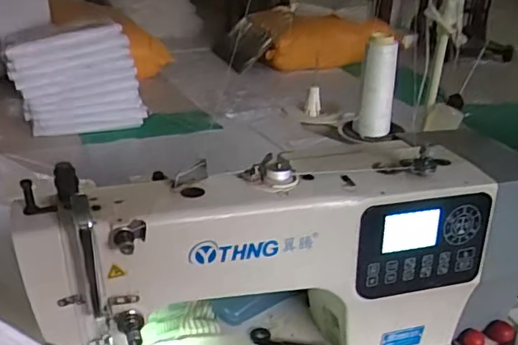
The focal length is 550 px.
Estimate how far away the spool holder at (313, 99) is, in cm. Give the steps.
Endpoints: (313, 85), (313, 117)
Actual span: about 6.1 cm
Span in the image = 117 - 85 = 32 px
Depth = focal length * actual span / span in the image = 550 * 6.1 / 32 = 104.8 cm
